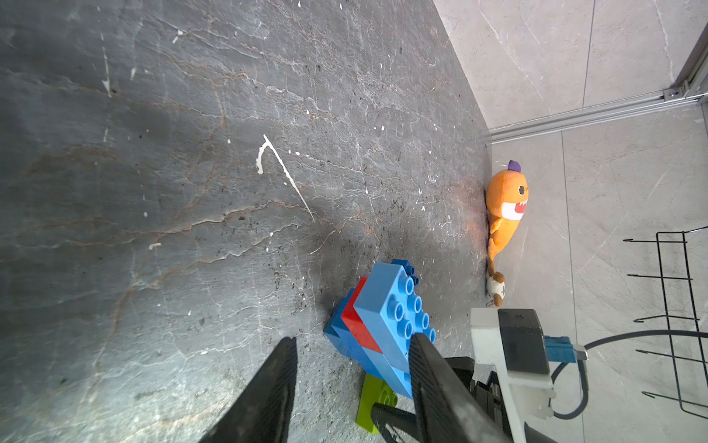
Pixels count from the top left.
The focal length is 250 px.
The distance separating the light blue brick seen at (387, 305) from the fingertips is 0.042 m.
